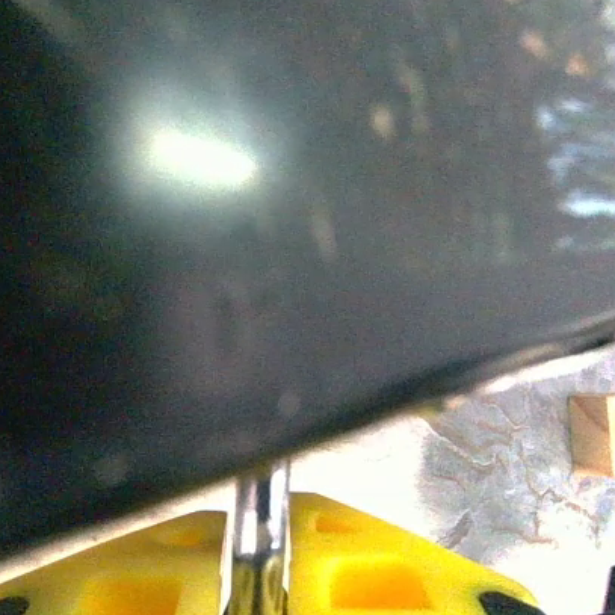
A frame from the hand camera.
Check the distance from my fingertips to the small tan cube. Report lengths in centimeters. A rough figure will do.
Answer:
The small tan cube is 18cm away.
